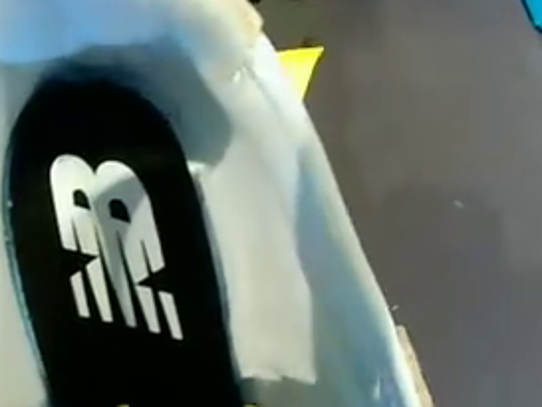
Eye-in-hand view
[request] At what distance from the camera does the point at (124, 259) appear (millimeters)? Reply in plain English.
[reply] From the viewpoint of this photo, the point at (124, 259) is 106mm away.
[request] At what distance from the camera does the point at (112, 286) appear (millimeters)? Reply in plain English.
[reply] From the viewpoint of this photo, the point at (112, 286) is 105mm away.
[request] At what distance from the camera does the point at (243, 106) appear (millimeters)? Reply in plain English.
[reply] From the viewpoint of this photo, the point at (243, 106) is 79mm away.
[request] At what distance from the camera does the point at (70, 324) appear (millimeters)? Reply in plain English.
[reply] From the viewpoint of this photo, the point at (70, 324) is 100mm away.
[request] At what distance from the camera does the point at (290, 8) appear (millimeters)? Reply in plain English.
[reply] From the viewpoint of this photo, the point at (290, 8) is 111mm away.
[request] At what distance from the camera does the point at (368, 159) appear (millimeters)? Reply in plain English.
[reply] From the viewpoint of this photo, the point at (368, 159) is 170mm away.
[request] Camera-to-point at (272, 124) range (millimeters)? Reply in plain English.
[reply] The camera sees the point at (272, 124) at a depth of 79mm.
